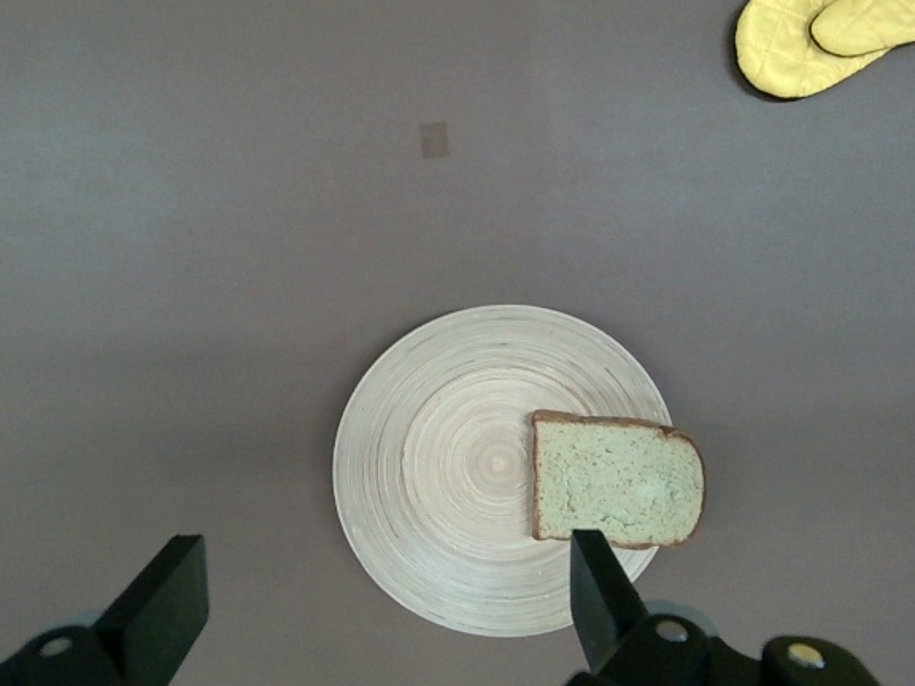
Does the plate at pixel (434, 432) lie closer than 8 inches to the tips of the claw? Write 1 for yes and 0 for no. -> 0
Does reaching the bread mean moving the hand left or right? -> That's right.
Along the approach axis, how far is the bread ahead of the jaws? Answer in inches. -> Approximately 13.8 inches.
